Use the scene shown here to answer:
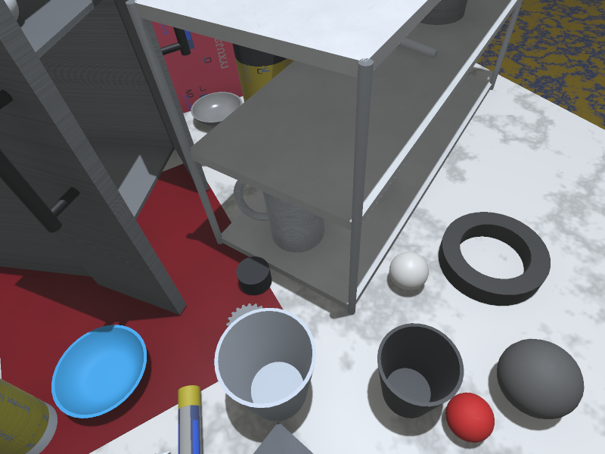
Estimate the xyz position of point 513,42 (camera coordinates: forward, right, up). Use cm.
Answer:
(197.0, 103.1, 89.8)

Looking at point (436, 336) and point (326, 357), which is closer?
point (436, 336)

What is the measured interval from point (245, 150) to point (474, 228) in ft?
0.939

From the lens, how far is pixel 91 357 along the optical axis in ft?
1.399

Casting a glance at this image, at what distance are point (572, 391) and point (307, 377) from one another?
0.216 metres

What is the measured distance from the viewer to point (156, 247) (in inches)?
20.57

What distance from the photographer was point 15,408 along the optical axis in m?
0.341

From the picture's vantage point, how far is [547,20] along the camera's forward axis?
2.089m

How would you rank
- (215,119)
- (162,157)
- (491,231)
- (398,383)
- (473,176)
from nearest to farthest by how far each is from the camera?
(398,383) → (491,231) → (473,176) → (162,157) → (215,119)

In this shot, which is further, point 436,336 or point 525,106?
point 525,106

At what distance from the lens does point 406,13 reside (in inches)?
10.01

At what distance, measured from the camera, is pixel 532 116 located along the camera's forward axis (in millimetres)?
639

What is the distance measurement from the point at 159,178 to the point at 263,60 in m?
0.239

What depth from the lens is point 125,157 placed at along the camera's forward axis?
24.90 inches

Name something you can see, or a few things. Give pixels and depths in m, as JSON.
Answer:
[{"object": "cap", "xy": [254, 275], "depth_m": 0.456}, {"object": "bowl", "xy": [215, 107], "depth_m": 0.704}, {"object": "cup", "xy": [418, 369], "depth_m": 0.395}]

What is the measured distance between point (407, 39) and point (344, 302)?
327 mm

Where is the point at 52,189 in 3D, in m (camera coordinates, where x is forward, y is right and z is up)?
(0.331, -0.205, 0.031)

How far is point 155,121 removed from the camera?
1.983 ft
